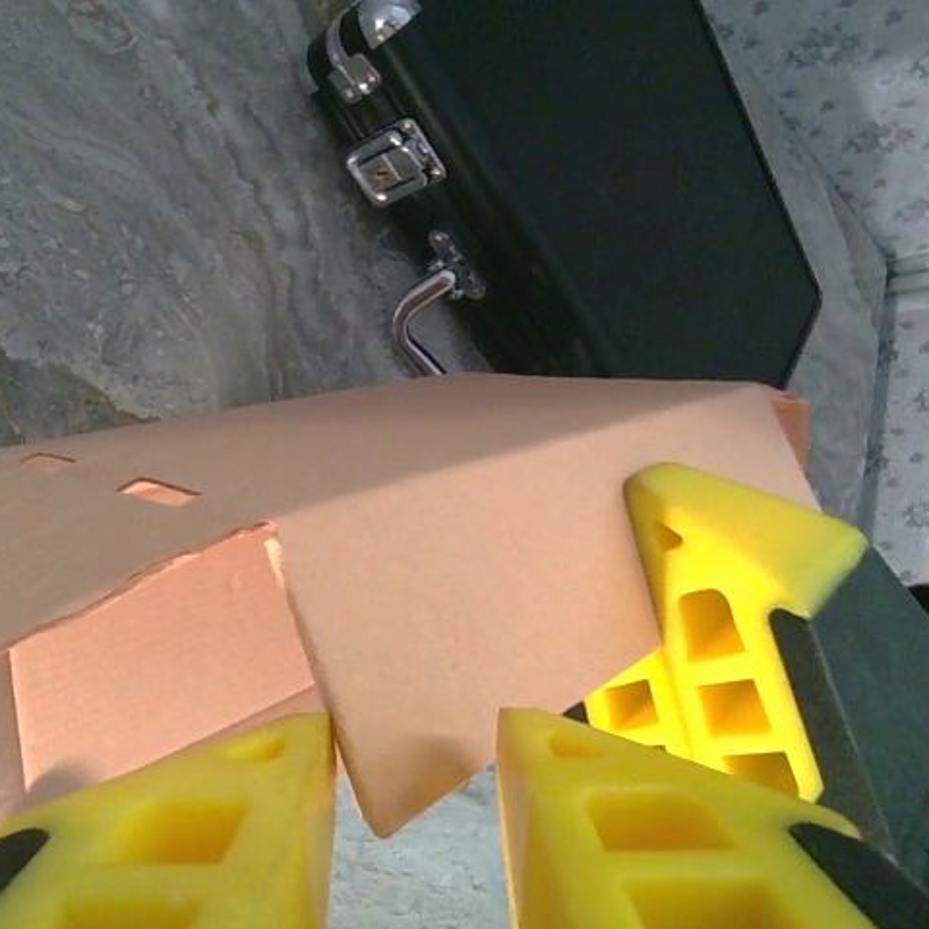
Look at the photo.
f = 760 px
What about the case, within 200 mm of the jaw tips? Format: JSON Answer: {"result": false}
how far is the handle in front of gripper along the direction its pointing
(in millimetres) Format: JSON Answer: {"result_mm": 250}
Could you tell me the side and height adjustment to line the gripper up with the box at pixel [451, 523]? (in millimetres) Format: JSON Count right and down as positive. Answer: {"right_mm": 5, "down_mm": -18}
